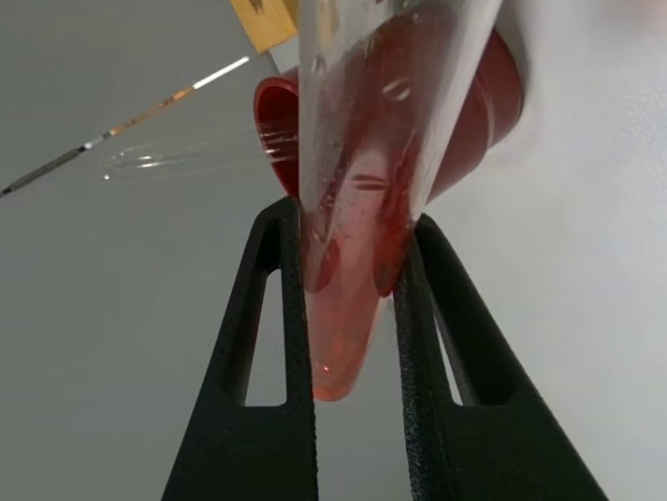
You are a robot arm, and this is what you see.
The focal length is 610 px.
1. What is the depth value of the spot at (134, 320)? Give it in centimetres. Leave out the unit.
42.4
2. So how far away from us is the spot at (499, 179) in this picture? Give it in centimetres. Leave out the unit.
31.1
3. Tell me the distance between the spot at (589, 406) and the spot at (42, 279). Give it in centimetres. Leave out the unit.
35.3
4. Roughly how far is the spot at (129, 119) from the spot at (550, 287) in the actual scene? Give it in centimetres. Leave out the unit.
28.6
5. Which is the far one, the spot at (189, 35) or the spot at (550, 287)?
spot at (189, 35)
